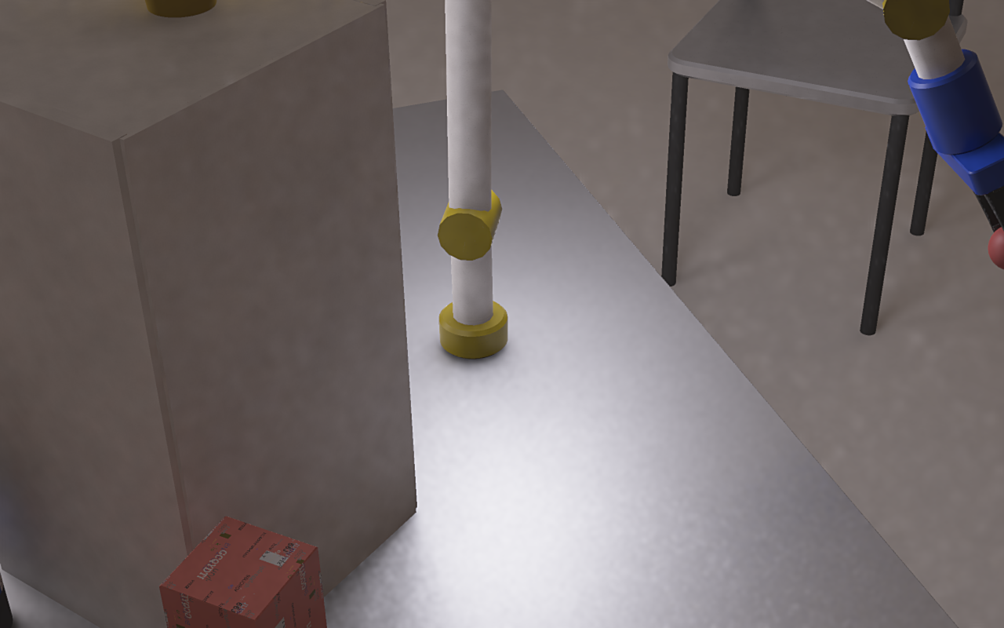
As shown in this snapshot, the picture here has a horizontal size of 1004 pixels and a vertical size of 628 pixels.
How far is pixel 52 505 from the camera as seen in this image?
115.2 centimetres

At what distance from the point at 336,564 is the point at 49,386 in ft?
0.984

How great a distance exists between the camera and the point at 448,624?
1.205 m

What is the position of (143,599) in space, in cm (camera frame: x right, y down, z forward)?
(-27.9, 22.2, 113.8)

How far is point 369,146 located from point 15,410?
0.337m

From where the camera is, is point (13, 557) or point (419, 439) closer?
point (13, 557)

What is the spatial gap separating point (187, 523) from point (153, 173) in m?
0.279

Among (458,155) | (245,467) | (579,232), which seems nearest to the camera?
(245,467)

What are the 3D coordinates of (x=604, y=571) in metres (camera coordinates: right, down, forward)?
(0.088, 0.220, 1.254)

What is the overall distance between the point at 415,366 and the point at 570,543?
30.6 cm

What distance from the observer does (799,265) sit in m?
2.805

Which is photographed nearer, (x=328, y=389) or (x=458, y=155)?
(x=328, y=389)

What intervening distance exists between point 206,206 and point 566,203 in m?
0.868

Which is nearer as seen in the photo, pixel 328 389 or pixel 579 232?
pixel 328 389

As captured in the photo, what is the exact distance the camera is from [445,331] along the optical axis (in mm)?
1508

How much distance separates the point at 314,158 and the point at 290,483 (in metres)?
0.264

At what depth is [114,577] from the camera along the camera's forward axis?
3.767 feet

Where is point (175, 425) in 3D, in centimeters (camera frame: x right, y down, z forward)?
(-22.4, 7.6, 100.2)

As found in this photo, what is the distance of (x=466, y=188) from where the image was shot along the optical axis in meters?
1.415

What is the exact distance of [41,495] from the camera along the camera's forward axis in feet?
3.790

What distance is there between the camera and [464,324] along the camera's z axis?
4.940ft

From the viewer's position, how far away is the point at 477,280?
1.475 m

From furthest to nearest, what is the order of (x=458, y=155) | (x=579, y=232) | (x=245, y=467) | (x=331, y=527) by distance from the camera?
(x=579, y=232) → (x=458, y=155) → (x=331, y=527) → (x=245, y=467)
